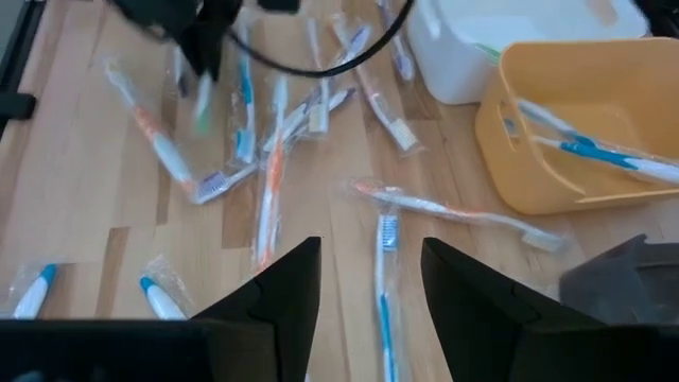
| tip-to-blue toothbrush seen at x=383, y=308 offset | 2 centimetres to the right, 12 centimetres down, 12 centimetres forward |
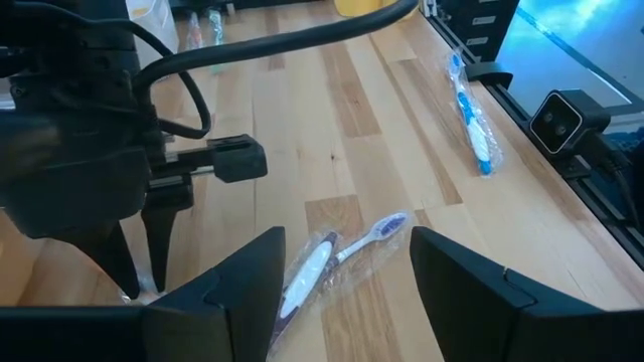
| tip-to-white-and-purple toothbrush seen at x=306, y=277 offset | 2 centimetres to the left, 8 centimetres down, 9 centimetres forward |
